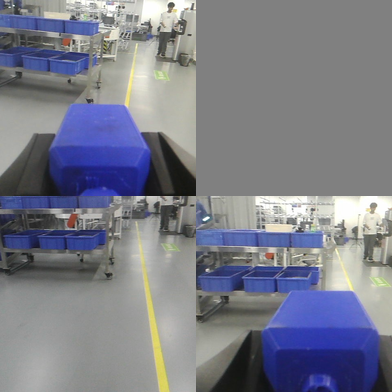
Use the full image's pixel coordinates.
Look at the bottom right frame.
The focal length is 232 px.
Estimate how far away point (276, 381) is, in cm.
7.8
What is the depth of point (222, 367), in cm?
7.5
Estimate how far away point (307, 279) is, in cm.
237.9
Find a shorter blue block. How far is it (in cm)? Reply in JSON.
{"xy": [320, 337], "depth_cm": 7.9}
